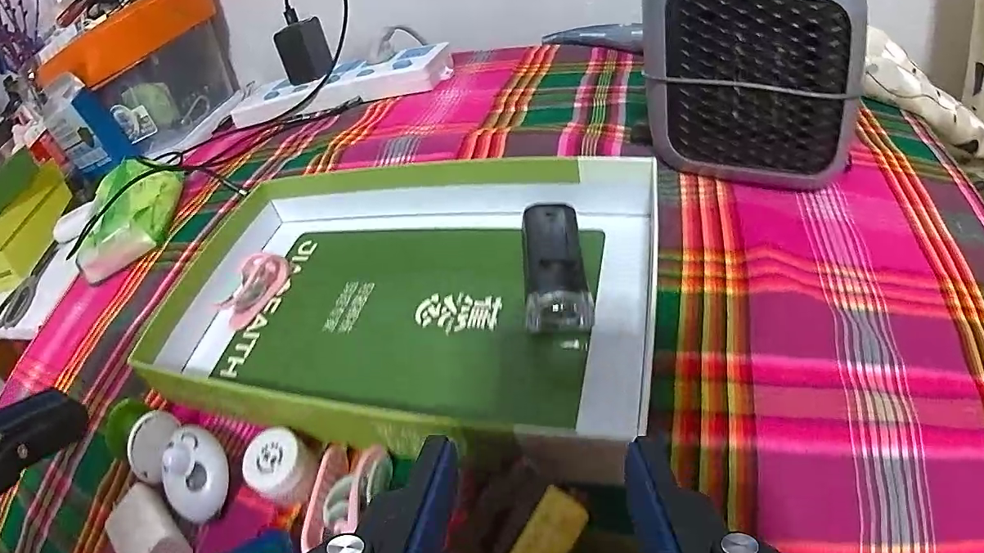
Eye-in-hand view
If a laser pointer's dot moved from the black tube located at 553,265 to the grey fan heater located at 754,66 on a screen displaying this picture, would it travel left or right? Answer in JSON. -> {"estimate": "right"}
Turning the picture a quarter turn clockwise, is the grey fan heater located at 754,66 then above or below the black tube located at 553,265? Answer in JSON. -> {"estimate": "below"}
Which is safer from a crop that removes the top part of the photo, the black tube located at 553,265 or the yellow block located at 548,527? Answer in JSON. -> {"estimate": "the yellow block"}
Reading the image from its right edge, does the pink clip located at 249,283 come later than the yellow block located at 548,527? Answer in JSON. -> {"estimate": "yes"}
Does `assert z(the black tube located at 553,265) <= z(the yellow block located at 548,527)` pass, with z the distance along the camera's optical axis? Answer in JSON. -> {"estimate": "no"}
